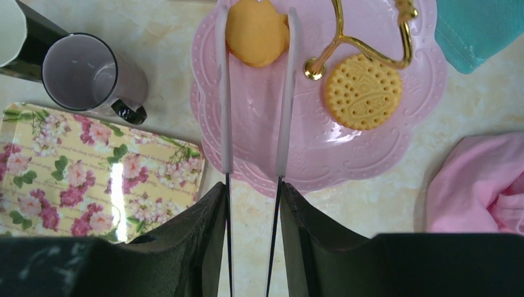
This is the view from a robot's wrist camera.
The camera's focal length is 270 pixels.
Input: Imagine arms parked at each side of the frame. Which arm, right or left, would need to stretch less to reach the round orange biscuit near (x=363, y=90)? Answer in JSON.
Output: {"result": "right"}
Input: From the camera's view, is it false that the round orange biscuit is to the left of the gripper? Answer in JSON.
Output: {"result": "yes"}
